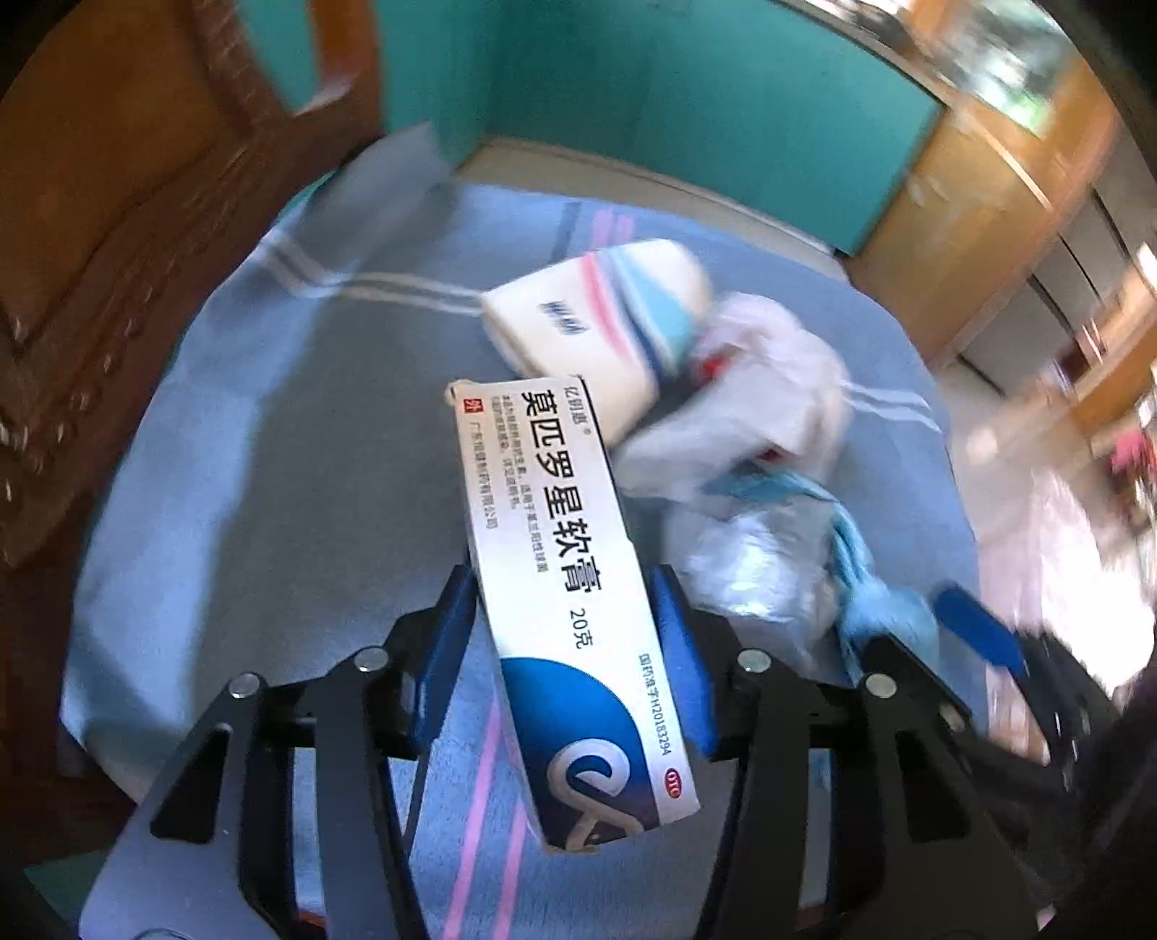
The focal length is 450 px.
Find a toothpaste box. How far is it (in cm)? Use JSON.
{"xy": [592, 719], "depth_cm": 8.5}
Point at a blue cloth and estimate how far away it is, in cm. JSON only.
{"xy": [283, 507], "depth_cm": 14.2}
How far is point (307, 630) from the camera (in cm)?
12.4
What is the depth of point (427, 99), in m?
0.682
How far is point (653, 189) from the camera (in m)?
1.140
